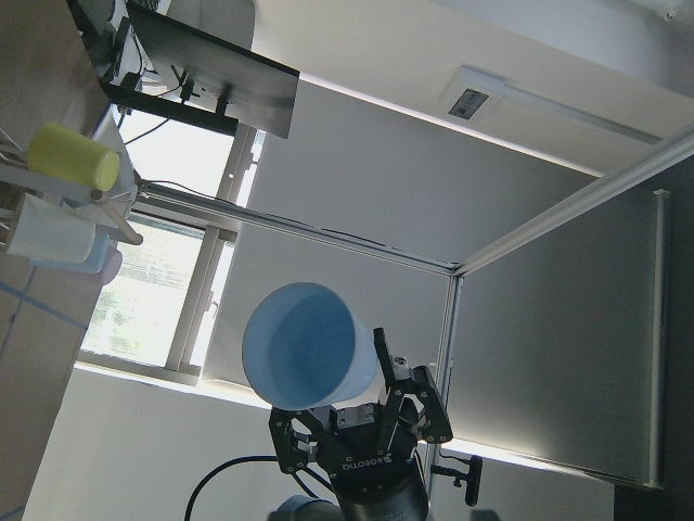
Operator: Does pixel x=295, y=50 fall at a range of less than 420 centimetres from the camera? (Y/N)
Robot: Y.
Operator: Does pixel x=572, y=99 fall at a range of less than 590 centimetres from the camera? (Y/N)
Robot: Y.
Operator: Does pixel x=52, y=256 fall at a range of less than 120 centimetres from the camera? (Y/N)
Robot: Y.
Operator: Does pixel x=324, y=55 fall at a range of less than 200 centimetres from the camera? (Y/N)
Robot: N.
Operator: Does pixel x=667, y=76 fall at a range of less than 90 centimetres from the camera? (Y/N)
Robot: N.
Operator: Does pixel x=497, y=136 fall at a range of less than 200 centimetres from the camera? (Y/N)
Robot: N.
